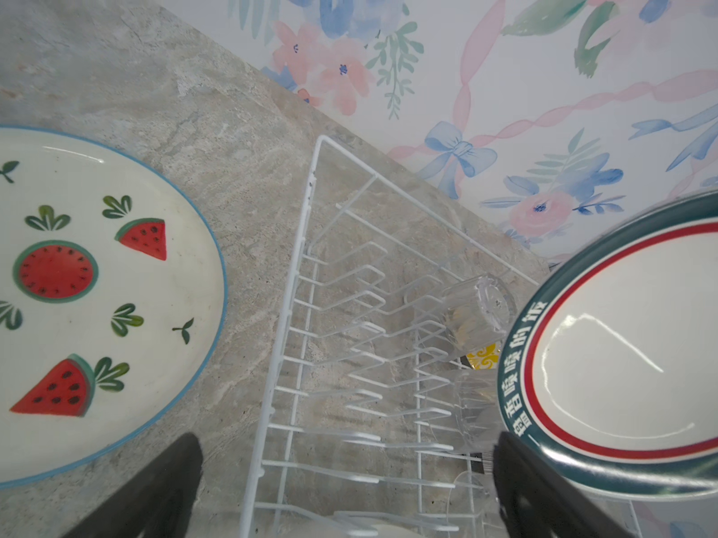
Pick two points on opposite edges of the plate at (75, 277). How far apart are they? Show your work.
Physical span ~ 20.3 cm
Edge pixels: (75, 136), (75, 466)
Span in pixels = 466 - 136 = 330 px
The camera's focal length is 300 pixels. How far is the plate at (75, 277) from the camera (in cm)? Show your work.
Distance = focal length * physical span / span in pixels = 300 * 20.3 / 330 = 18.5 cm
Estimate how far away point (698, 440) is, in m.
0.173
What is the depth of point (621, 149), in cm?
52.2
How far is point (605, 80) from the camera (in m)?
0.429
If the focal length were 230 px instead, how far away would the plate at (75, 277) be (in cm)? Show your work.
Distance = focal length * physical span / span in pixels = 230 * 20.3 / 330 = 14.1 cm
